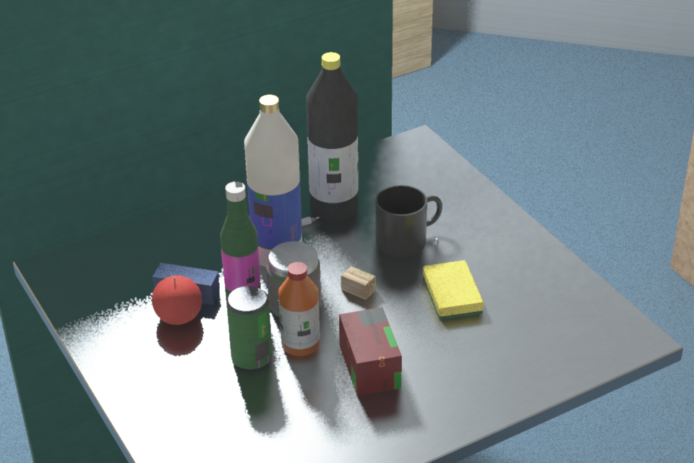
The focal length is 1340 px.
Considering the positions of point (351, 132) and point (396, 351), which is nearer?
point (396, 351)

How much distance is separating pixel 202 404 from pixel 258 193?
0.37 m

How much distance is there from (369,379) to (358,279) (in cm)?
23.7

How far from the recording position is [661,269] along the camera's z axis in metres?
3.68

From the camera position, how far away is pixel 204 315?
2208 mm

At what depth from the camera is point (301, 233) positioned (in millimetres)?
2299

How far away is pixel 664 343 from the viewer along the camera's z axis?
213.9cm

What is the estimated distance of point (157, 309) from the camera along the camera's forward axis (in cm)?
215.4

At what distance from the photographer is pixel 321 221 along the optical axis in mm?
2406

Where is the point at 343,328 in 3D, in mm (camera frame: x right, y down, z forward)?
(-5, 150, 2079)

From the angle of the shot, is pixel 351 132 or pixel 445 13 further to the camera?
pixel 445 13

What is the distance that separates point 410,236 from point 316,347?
0.945 feet

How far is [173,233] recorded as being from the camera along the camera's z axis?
7.821 ft

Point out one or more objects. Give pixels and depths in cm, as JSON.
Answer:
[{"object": "mug", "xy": [403, 220], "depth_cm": 227.4}, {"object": "sponge", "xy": [452, 290], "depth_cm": 221.2}]

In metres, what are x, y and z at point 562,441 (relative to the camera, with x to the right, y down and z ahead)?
(0.509, 0.497, 3.176)

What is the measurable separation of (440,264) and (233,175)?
579 mm

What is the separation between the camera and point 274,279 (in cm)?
214.8

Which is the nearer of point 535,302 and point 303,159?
point 535,302
